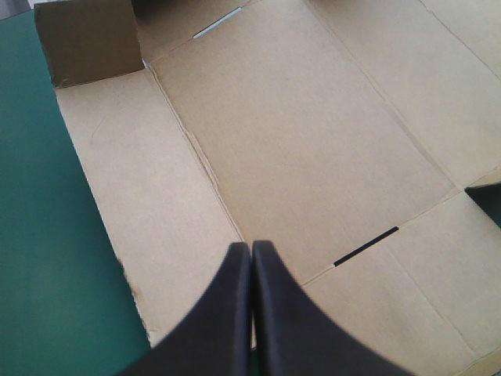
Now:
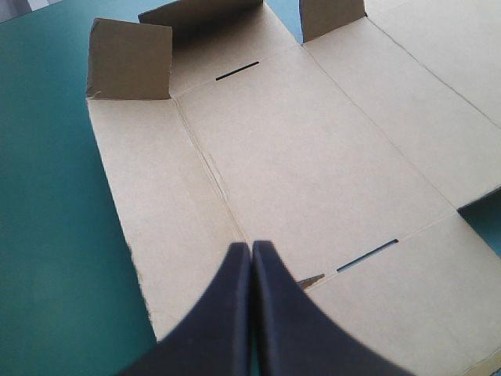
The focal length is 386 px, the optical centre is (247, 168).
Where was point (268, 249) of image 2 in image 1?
on the gripper
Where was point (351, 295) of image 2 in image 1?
[348, 286]
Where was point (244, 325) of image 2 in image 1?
on the gripper
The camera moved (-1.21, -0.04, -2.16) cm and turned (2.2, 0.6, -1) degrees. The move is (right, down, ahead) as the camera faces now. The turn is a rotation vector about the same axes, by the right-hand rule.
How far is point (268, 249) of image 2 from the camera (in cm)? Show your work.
In image 1: it moves with the camera, so can't triangulate
Depth: about 10.9 cm
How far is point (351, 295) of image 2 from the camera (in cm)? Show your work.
In image 1: (348, 286)
Lens distortion: small
Without the rotation = (348, 286) rotated by (-2.2, -0.6, 1) degrees = (343, 304)
Parallax in y = 304 - 295 = 9 px, too small to triangulate
Depth: about 31.5 cm
